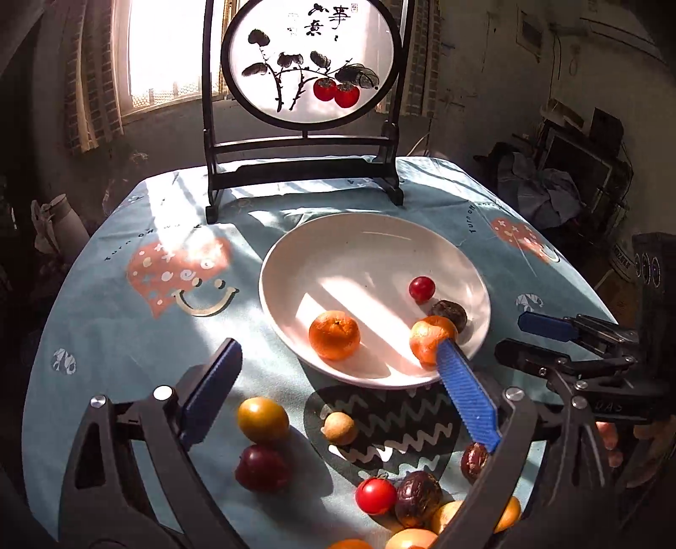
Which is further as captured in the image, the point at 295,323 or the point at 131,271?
the point at 131,271

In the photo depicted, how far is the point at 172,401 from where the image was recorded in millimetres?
62

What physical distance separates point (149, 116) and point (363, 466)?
121.0 cm

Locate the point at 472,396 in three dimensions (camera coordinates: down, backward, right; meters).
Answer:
(0.046, -0.076, 0.048)

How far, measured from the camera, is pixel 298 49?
1.022 feet

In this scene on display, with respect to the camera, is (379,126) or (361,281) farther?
(379,126)

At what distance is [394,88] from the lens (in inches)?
15.70

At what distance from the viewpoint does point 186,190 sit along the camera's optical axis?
1.542ft

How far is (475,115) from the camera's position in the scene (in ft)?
3.442

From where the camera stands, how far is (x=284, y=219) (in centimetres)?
38.7

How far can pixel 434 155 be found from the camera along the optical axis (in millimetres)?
1127

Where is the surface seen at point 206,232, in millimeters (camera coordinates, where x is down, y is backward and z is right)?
(-54, -353, -198)

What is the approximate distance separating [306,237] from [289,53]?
31.7cm

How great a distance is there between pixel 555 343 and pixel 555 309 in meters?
0.065

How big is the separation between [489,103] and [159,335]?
1591mm

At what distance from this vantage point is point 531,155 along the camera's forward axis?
108.9cm

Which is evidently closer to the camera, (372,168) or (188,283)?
(188,283)
